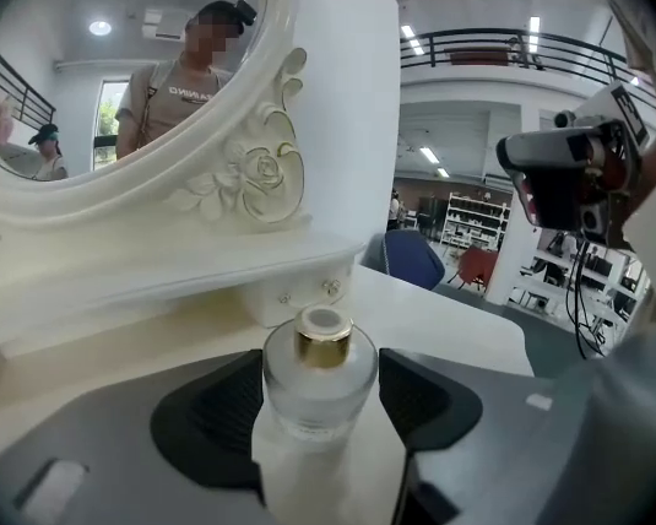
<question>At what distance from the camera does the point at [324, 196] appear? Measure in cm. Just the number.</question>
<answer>44.5</answer>
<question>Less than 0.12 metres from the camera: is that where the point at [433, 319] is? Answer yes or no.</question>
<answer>no</answer>
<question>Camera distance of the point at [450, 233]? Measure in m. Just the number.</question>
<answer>3.319</answer>
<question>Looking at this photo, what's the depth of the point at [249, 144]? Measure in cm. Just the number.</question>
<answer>22.5</answer>
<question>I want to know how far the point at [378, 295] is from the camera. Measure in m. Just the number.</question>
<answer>0.324</answer>
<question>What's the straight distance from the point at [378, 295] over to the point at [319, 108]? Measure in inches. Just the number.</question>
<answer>16.5</answer>
